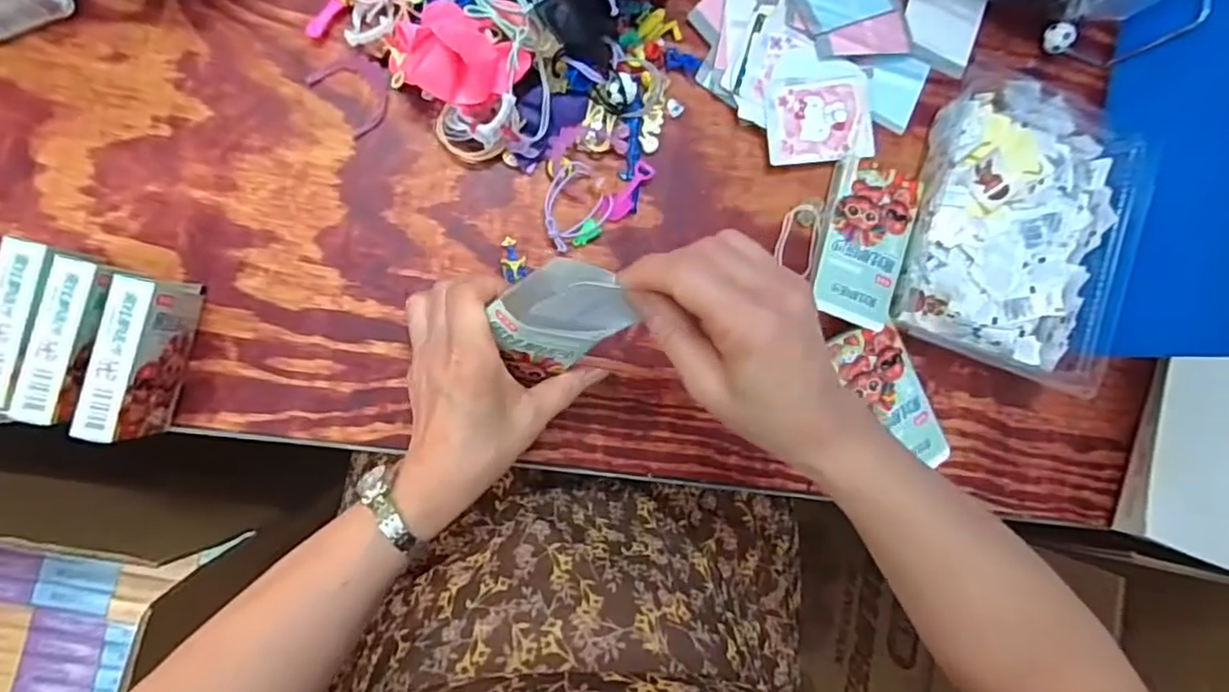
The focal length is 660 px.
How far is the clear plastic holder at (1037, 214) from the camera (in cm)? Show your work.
Opposite edges: (1054, 88), (981, 362)
Physical size ≈ 21.9 cm
Size in pixels = √((1054 - 981)² + (362 - 88)²) = 284 px
Depth = focal length · physical size / size in pixels = 660 · 21.9 / 284 = 50.9 cm
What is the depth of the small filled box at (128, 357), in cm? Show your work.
Opposite edges: (159, 279), (111, 443)
Physical size ≈ 10.2 cm
Size in pixels = √((159 - 111)² + (443 - 279)²) = 171 px
Depth = focal length · physical size / size in pixels = 660 · 10.2 / 171 = 39.4 cm
